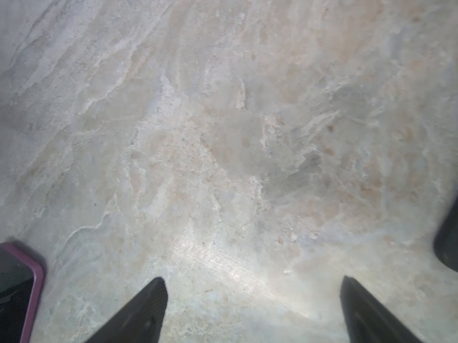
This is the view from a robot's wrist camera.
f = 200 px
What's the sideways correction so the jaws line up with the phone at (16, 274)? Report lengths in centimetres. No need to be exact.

27 cm to the left or so.

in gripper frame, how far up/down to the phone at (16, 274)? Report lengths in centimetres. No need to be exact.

Go 11 cm down.

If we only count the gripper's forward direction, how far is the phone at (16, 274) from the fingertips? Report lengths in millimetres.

99 mm ahead.

